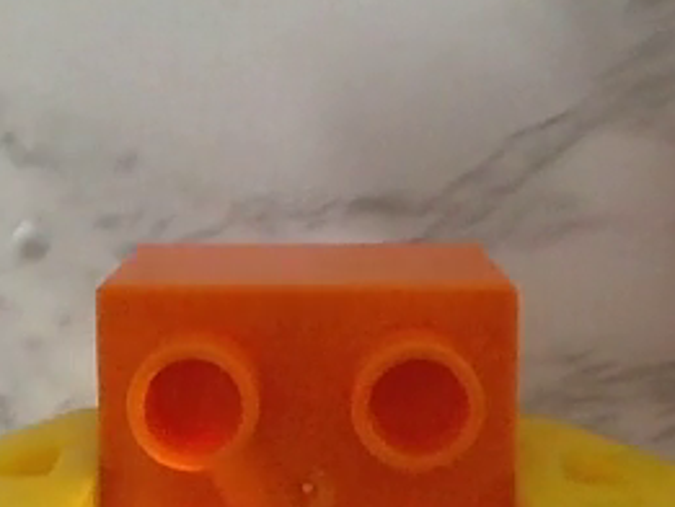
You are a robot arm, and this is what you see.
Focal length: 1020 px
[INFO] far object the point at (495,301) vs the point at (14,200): The point at (14,200)
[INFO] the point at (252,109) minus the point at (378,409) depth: 35 mm
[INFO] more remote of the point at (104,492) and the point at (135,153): The point at (135,153)
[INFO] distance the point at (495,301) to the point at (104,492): 34 mm
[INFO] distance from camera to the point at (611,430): 123 mm
